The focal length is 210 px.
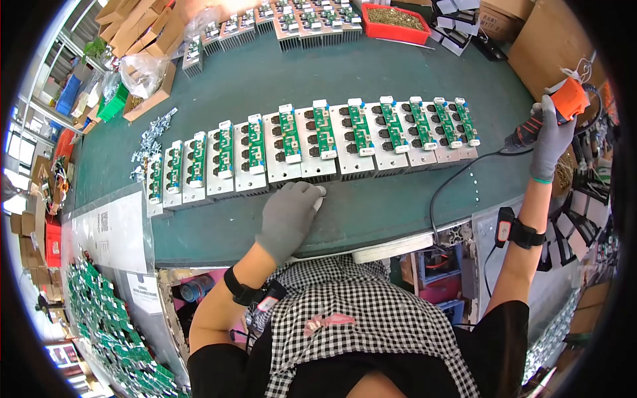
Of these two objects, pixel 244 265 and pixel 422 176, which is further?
pixel 422 176

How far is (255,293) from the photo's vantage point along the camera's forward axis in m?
0.281

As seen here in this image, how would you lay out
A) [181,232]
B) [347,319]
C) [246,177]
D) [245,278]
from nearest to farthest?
[347,319]
[245,278]
[246,177]
[181,232]

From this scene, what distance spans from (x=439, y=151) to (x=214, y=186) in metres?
0.410

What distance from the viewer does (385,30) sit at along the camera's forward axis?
0.403m

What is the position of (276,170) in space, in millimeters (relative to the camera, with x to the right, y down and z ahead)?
(-63, -34, 331)

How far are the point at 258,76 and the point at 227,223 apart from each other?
35.6 centimetres

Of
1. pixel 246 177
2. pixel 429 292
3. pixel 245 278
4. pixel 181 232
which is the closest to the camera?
pixel 245 278

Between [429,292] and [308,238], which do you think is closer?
[308,238]

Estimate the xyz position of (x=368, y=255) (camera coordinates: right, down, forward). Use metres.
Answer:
(0.106, 0.128, 0.386)

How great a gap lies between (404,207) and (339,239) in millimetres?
135

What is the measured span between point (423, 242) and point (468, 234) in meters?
0.112

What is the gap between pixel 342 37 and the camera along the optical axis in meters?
0.434

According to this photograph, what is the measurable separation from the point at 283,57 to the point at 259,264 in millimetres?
485

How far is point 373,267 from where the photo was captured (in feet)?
1.574

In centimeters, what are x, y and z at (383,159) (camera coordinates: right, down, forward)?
(11.3, -5.1, 32.1)

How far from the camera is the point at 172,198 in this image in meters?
0.336

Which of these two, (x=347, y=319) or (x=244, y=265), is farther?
(x=244, y=265)

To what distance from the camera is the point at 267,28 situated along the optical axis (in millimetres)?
472

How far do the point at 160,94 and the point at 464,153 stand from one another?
0.782 metres

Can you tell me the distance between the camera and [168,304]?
0.350 metres

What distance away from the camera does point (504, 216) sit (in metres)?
0.232

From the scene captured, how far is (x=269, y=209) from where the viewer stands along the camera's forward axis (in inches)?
11.79
